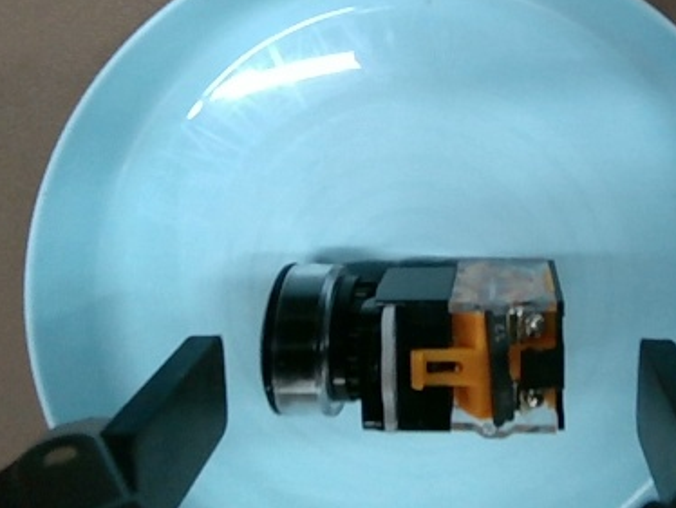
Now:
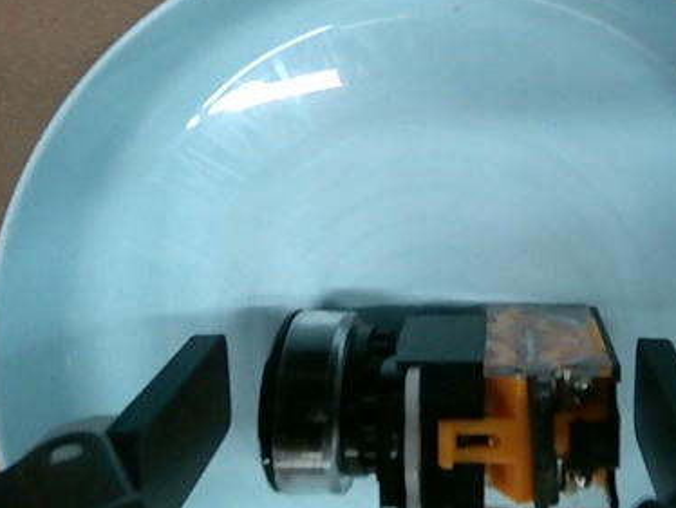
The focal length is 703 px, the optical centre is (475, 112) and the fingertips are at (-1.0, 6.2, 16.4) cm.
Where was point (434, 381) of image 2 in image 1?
[406, 316]
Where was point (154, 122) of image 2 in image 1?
[165, 104]
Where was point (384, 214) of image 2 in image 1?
[368, 181]
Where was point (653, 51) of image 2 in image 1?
[602, 38]
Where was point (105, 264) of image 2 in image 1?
[127, 231]
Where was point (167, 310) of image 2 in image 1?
[181, 269]
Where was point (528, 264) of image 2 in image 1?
[494, 223]
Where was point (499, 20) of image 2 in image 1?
[467, 11]
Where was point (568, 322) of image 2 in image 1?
[527, 272]
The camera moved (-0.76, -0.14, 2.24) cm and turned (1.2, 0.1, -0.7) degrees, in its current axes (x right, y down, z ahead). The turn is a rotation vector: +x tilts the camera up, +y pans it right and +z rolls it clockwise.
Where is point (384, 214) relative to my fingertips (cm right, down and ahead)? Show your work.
Same point in image 1: (368, 181)
Lens distortion: small
With the camera's turn undone = (368, 181) rotated by (-1.2, -0.1, 0.7) degrees = (366, 195)
Disparity in y = 195 − 214 = -19 px
Pixels from centre = 195 − 112 = 83 px
Depth = (focal length × move down − pixels from centre × move ahead) / disparity = (703 × (-0.14) − 83 × 2.24) / (-19) = (-98.42 − 185.92) / (-19) = -284.34 / (-19) = 15.0 cm
Right of the camera = (x − centre x) × depth / focal length = (384 − 475) × 15.0 / 703 = -1.9 cm
Down from the camera = (y − centre y) × depth / focal length = (214 − 112) × 15.0 / 703 = 2.2 cm
From the fingertips = (right, down, depth) − fingertips = (-1.9, 2.2, 15.0) − (-1.0, 6.2, 16.4) = (-0.9, -4.0, -1.4) cm
If I closed now, would that point be between the fingertips? no
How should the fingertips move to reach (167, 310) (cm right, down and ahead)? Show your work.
Same point in image 1: (181, 269)
Lens distortion: small
With the camera's turn undone = (181, 269) rotated by (-1.2, -0.1, 0.7) degrees = (176, 281)
Disparity in y = 281 − 310 = -29 px
Pixels from centre = 281 − 112 = 169 px
Depth = (focal length × move down − pixels from centre × move ahead) / disparity = (703 × (-0.14) − 169 × 2.24) / (-29) = (-98.42 − 378.56) / (-29) = -476.98 / (-29) = 16.4 cm
Right of the camera = (x − centre x) × depth / focal length = (167 − 475) × 16.4 / 703 = -7.2 cm
Down from the camera = (y − centre y) × depth / focal length = (310 − 112) × 16.4 / 703 = 4.6 cm
From the fingertips = (right, down, depth) − fingertips = (-7.2, 4.6, 16.4) − (-1.0, 6.2, 16.4) = (-6.2, -1.6, 0.0) cm
If I closed now, would that point be between the fingertips? no
